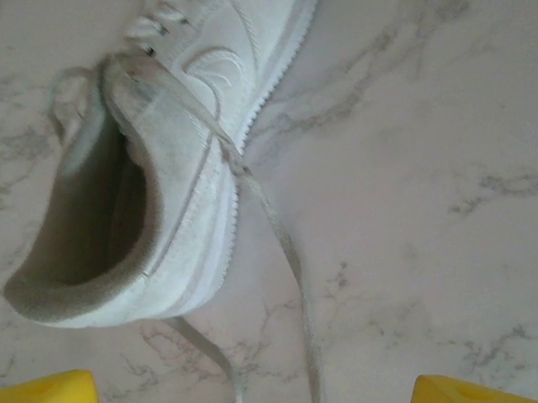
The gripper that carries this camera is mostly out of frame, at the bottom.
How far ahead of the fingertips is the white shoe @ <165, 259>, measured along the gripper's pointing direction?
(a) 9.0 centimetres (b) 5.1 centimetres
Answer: (a)
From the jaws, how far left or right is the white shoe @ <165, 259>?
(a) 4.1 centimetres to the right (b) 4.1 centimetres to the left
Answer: (b)
